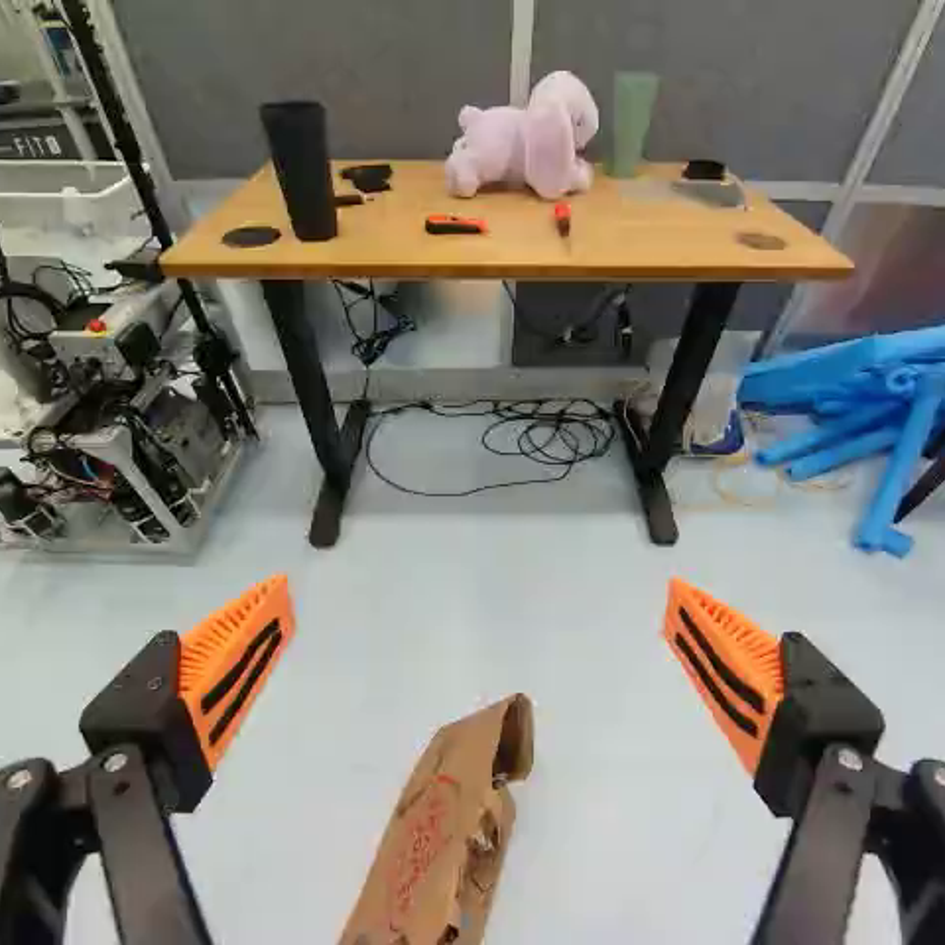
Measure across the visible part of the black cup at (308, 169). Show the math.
Actual size ≈ 7.0 cm
Opposite edges: (277, 174), (330, 167)
Size in the image = √((330 − 277)² + (174 − 167)²) = 53 px
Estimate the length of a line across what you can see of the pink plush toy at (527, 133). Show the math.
Actual size ≈ 24.3 cm
Opposite edges: (464, 132), (594, 135)
Size in the image = √((594 − 464)² + (135 − 132)²) = 130 px
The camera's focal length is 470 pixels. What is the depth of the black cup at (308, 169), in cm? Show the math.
Distance from the camera = focal length × actual size ÷ size in the image = 470 × 7.0 ÷ 53 = 62.1 cm
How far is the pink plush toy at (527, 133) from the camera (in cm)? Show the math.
Distance from the camera = focal length × actual size ÷ size in the image = 470 × 24.3 ÷ 130 = 87.9 cm
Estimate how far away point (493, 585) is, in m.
1.098
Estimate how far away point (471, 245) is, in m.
0.725
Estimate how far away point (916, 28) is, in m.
0.896
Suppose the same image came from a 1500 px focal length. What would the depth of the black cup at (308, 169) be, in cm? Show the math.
Distance from the camera = focal length × actual size ÷ size in the image = 1500 × 7.0 ÷ 53 = 198.1 cm
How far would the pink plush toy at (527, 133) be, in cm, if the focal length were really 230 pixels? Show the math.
Distance from the camera = focal length × actual size ÷ size in the image = 230 × 24.3 ÷ 130 = 43.0 cm
